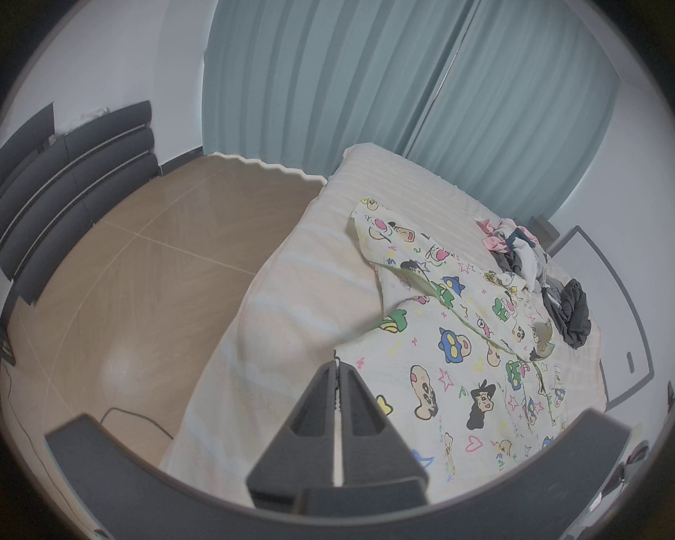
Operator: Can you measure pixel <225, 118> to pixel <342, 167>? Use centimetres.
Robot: 130.6 cm.
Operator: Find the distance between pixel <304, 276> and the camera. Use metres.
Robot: 0.225 m.
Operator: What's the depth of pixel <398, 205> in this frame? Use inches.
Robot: 17.7 in.
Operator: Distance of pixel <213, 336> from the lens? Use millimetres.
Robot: 497 mm.
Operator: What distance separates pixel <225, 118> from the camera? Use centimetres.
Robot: 102.7 cm.
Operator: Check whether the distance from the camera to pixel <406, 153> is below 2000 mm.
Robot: Yes.
